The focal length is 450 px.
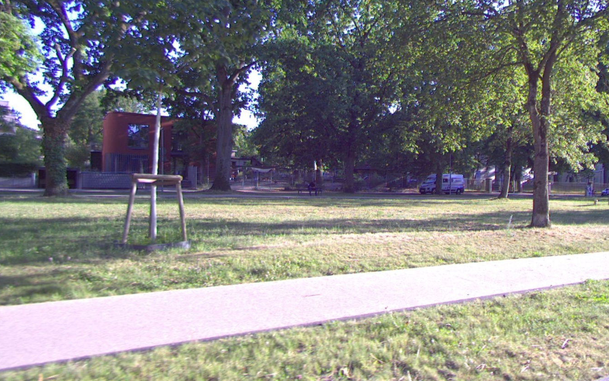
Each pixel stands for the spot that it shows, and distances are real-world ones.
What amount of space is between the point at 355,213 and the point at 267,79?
29628 mm

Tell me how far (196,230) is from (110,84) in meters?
26.4

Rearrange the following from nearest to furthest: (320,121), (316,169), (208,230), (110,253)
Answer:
(110,253)
(208,230)
(320,121)
(316,169)

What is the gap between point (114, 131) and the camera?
54.3 metres

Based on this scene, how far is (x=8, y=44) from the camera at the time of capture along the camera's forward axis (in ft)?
56.2

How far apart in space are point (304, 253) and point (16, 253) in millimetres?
3914

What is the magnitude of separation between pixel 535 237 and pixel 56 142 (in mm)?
18930

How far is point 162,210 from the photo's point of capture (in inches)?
533

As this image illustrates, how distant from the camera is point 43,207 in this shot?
13.6 meters

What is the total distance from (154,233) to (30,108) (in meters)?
15.5

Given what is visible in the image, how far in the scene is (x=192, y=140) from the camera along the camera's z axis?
177 ft

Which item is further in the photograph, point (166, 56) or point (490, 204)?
point (490, 204)

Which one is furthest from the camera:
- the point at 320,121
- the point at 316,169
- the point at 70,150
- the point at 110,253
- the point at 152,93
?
the point at 70,150

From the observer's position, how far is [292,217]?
40.4ft

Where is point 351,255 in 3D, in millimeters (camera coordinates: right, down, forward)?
(774, 1009, 7250)

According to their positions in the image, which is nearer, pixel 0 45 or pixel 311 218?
pixel 311 218

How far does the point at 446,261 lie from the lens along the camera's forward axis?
23.5ft

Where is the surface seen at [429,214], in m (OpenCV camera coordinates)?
(4.03, 0.76, 14.19)

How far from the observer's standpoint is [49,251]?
6.50 meters

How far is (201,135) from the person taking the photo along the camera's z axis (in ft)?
175

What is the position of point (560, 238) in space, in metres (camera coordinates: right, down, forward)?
(5.75, 1.04, 9.70)

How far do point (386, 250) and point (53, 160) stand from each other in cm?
1714

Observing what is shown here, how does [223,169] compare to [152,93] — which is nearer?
[152,93]
